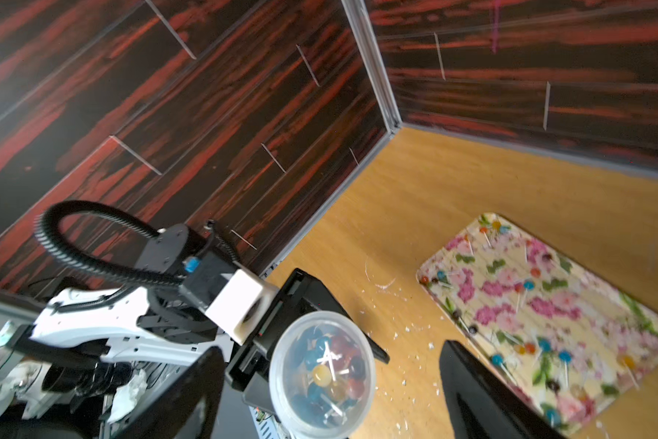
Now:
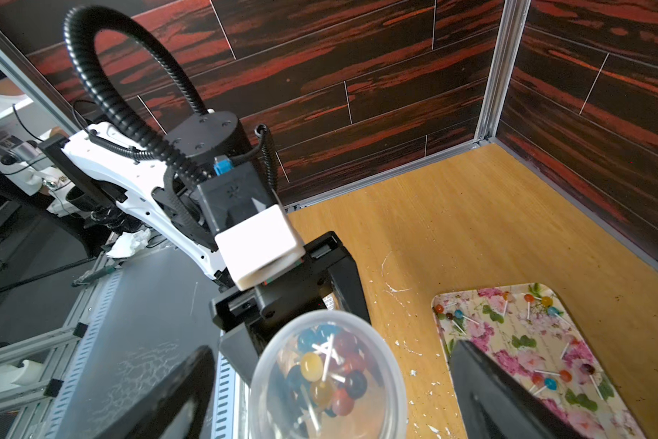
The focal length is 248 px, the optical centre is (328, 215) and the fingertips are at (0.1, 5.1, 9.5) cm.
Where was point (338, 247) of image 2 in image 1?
[304, 277]
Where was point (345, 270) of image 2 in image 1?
[316, 290]
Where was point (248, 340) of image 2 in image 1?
[260, 383]
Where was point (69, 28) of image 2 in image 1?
[42, 229]
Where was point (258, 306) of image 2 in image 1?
[263, 355]
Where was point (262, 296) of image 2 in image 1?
[262, 345]
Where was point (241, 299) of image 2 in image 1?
[248, 358]
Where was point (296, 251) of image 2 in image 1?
[267, 292]
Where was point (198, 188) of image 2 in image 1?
[181, 288]
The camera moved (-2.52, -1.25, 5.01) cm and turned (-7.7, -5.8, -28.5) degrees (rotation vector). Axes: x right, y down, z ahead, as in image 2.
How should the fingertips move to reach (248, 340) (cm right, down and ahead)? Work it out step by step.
Match in image 1: (260, 383)
Lens distortion: small
Corrected for the turn = (260, 383) rotated by (7.7, 5.8, 28.5) degrees = (232, 294)
Shift in y = 294 - 340 = -46 px
Pixels from centre = 294 - 215 = 79 px
Depth = (focal length * move down - pixels from centre * move ahead) / shift = (248 * (-1.25) - 79 * 5.01) / (-46) = (-310 - 395.79) / (-46) = -705.79 / (-46) = 15.3 cm
Right of the camera ≈ -4.9 cm
Down from the camera ≈ 7.2 cm
Offset = (right, down, depth) - fingertips = (-4.9, 7.2, 15.3) - (0.1, 5.1, 9.5) = (-5.0, 2.1, 5.8) cm
If I closed now, would that point be between the fingertips? no
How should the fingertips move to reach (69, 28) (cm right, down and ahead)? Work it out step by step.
Match in image 1: (42, 229)
Lens distortion: small, but non-square pixels can throw off triangulation
Estimated depth ≈ 10.9 cm
Right of the camera ≈ -11.4 cm
Down from the camera ≈ -7.7 cm
Offset = (right, down, depth) - fingertips = (-11.4, -7.7, 10.9) - (0.1, 5.1, 9.5) = (-11.5, -12.8, 1.4) cm
If I closed now, would that point be between the fingertips? no
